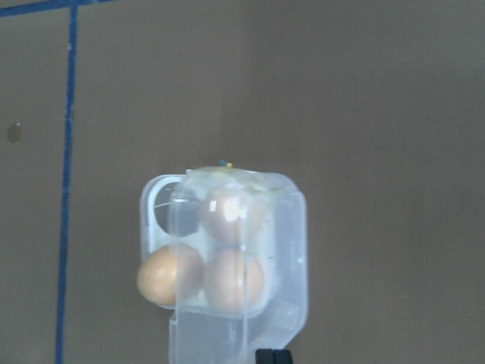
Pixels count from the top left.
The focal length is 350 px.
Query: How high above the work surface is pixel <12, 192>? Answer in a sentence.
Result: It's 0.0 centimetres up.
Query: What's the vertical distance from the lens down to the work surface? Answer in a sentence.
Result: The camera is at 27.0 centimetres.
